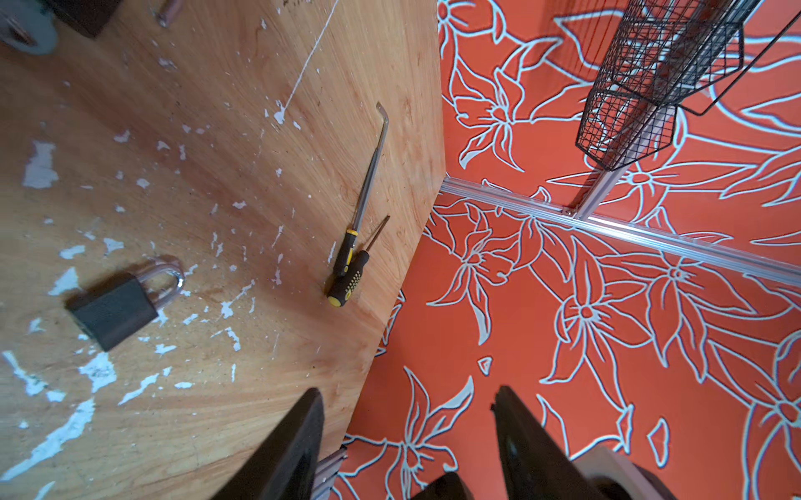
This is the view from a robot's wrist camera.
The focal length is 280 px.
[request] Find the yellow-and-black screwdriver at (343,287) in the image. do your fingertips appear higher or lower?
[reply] lower
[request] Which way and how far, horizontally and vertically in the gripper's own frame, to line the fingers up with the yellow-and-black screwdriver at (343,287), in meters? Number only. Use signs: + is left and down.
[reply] (0.08, 0.13)
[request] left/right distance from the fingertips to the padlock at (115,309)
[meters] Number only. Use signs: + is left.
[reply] 0.16
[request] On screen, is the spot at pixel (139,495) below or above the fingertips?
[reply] below
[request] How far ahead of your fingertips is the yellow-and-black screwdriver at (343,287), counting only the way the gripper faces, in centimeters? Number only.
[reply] 25
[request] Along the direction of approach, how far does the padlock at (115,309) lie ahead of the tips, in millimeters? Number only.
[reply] 63
